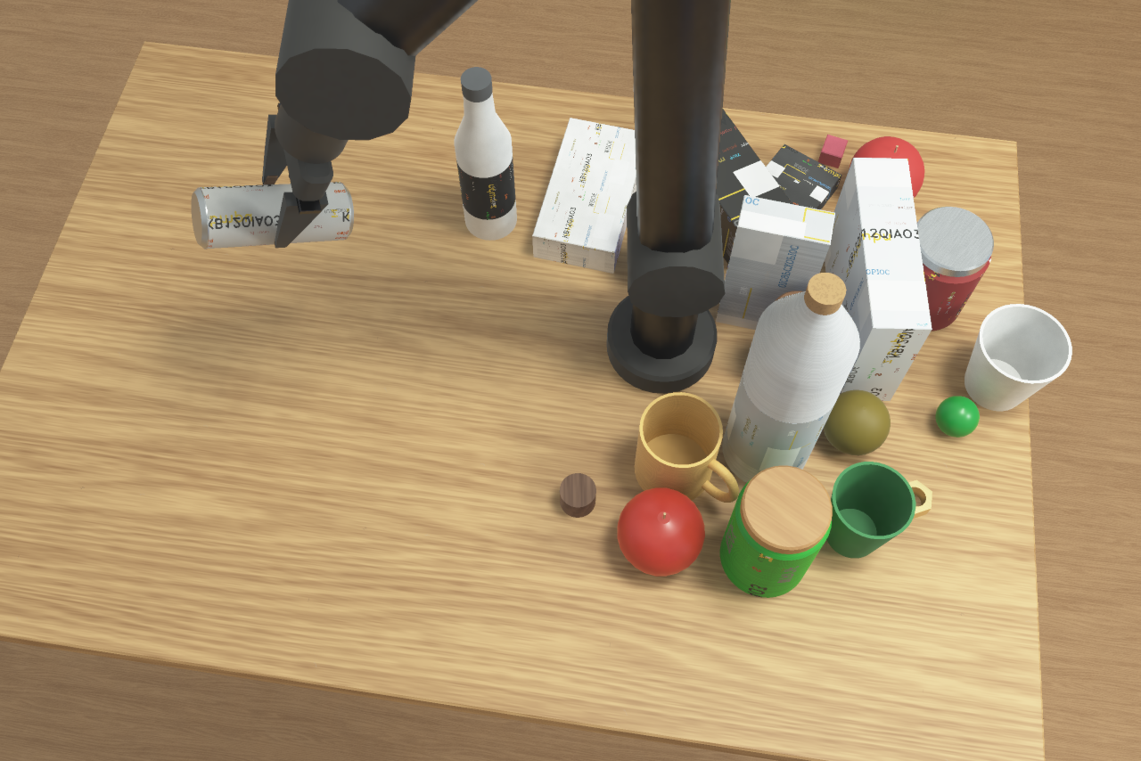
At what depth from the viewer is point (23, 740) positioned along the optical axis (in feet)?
6.263

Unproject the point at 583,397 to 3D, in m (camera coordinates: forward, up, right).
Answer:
(1.169, -0.018, 0.014)

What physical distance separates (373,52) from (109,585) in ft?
2.120

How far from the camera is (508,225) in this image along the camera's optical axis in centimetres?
125.0

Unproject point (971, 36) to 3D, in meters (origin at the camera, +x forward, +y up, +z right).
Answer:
(2.659, 0.828, 0.966)

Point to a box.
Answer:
(587, 197)

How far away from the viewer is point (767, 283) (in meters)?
1.123

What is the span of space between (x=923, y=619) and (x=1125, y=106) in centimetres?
197.5

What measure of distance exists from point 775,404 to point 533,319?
344mm

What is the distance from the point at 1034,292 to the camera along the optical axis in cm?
232.7

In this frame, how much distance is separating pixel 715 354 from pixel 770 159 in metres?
0.276

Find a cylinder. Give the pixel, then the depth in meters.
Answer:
(578, 495), 1.088 meters

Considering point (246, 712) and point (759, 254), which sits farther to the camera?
point (246, 712)

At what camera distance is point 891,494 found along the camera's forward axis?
1.054m

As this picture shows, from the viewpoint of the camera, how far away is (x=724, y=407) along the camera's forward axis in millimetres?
1164

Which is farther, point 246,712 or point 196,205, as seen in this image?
point 246,712

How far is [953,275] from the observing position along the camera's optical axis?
1108 mm

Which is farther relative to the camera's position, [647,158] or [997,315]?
[997,315]

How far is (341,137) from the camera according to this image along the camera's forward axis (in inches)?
29.89
